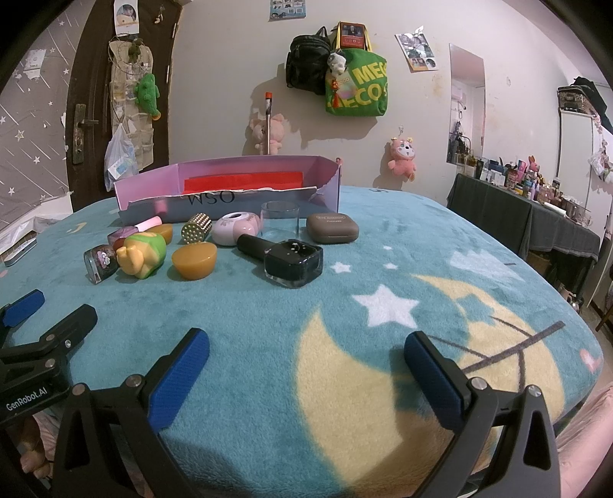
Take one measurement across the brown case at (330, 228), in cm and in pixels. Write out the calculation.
True size ≈ 5.2 cm
Edge pixels: (305, 230), (358, 226)
Size in pixels = √((358 - 305)² + (230 - 226)²) = 53 px
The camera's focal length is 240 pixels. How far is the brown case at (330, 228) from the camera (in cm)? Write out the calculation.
Distance = focal length × true size / size in pixels = 240 × 5.2 / 53 = 23.5 cm
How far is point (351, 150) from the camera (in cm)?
120.4
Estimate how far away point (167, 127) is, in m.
1.102
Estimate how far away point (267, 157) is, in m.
0.442
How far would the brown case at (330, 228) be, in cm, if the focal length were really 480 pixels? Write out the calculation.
Distance = focal length × true size / size in pixels = 480 × 5.2 / 53 = 47.1 cm
